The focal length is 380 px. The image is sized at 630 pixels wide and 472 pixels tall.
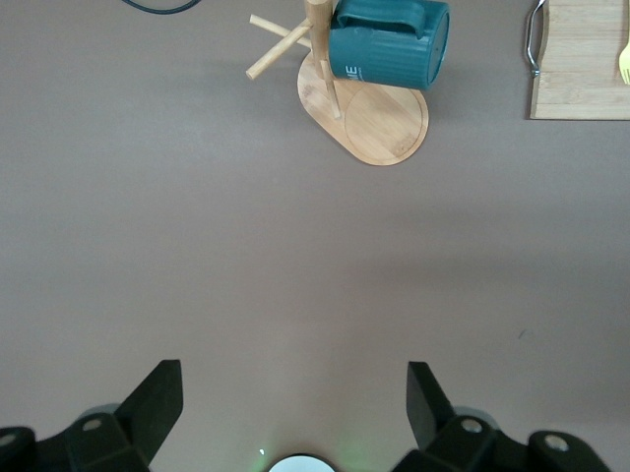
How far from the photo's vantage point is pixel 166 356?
683mm

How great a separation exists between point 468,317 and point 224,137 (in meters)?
0.51

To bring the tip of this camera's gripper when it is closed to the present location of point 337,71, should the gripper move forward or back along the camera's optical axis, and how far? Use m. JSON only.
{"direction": "forward", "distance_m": 0.222}

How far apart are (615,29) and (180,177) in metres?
0.69

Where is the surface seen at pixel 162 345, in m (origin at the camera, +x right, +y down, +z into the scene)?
(-0.278, 0.189, 0.679)

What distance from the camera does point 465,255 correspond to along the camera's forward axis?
2.080 ft

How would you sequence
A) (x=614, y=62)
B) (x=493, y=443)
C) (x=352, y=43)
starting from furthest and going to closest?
(x=614, y=62), (x=352, y=43), (x=493, y=443)

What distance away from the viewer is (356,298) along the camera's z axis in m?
0.65

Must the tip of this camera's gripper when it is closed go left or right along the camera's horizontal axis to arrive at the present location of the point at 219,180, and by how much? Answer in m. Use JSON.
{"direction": "left", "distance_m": 0.151}

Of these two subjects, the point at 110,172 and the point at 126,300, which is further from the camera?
the point at 126,300

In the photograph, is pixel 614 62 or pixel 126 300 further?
pixel 126 300

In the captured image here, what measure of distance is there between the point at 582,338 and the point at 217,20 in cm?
79.8

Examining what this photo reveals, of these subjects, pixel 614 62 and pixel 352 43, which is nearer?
pixel 352 43

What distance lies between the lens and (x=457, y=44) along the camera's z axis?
0.57 meters

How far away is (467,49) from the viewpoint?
1.875 feet

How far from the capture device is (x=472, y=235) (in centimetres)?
62.7

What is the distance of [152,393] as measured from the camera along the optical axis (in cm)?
12.3

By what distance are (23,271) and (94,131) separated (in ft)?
0.92

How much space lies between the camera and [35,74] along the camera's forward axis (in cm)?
59.3

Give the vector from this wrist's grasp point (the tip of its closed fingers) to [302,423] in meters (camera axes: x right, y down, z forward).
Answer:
(-0.018, 0.277, 0.539)

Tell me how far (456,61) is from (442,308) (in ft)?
1.30

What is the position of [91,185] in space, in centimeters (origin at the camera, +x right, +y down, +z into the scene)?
(-37.5, -9.1, 62.6)

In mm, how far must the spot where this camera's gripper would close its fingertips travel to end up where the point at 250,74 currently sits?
279

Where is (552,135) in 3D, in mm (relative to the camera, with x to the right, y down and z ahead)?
(368, -165, 593)

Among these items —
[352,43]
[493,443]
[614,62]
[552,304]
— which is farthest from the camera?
[552,304]

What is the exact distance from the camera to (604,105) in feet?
1.86

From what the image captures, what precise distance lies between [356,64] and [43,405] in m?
0.81
